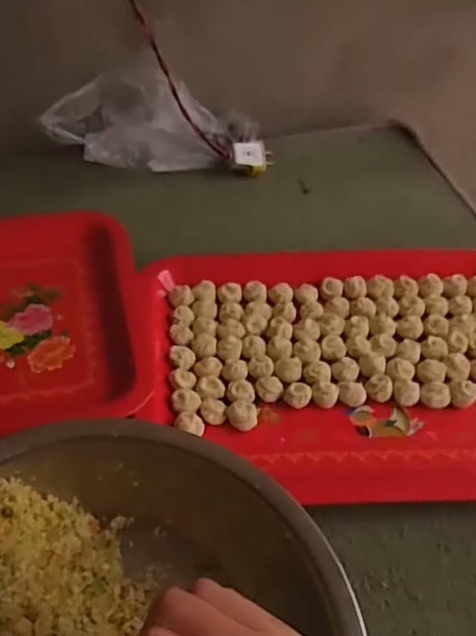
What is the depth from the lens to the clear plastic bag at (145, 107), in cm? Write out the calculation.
Edges: (40, 117), (258, 136)
Real size parallel to the image plane ~ 25.4 cm
Apparent size = sqrt((258 - 40)**2 + (136 - 117)**2) = 219 px
Focal length ~ 590 px
Distance from the camera = focal length * real size / apparent size = 590 * 25.4 / 219 = 68.4 cm
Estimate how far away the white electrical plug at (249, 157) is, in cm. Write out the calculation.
Edges: (230, 158), (268, 158)
Real size parallel to the image plane ~ 4.5 cm
Apparent size = 268 - 230 = 38 px
Distance from the camera = focal length * real size / apparent size = 590 * 4.5 / 38 = 69.9 cm
